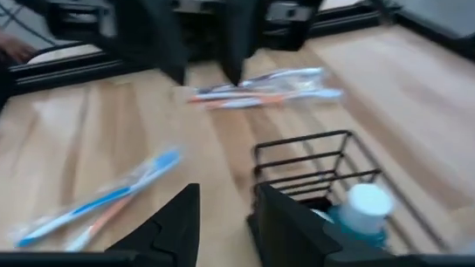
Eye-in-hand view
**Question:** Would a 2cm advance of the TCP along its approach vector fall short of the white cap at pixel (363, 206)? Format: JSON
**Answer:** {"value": true}

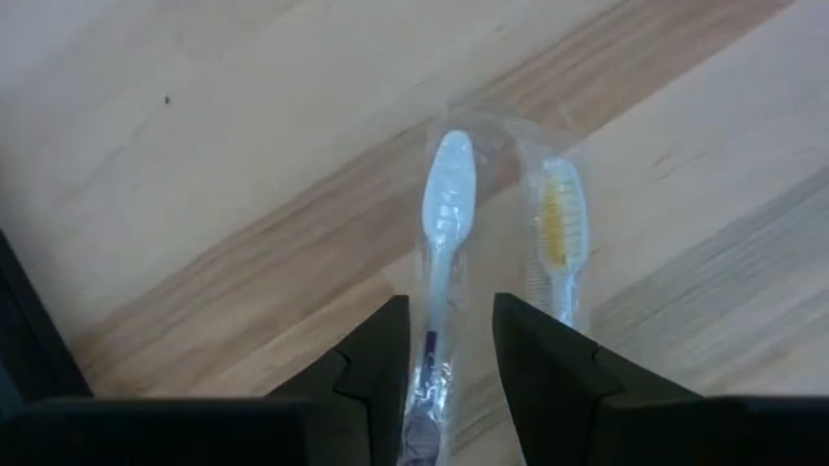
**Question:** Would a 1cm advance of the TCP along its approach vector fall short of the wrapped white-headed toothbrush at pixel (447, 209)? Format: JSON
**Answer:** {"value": true}

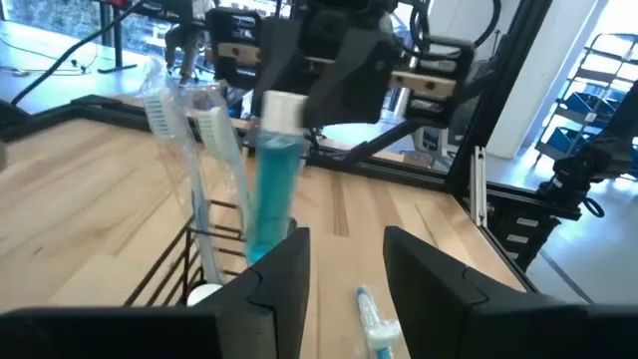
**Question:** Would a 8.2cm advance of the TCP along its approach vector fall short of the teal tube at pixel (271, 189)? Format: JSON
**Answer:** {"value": false}

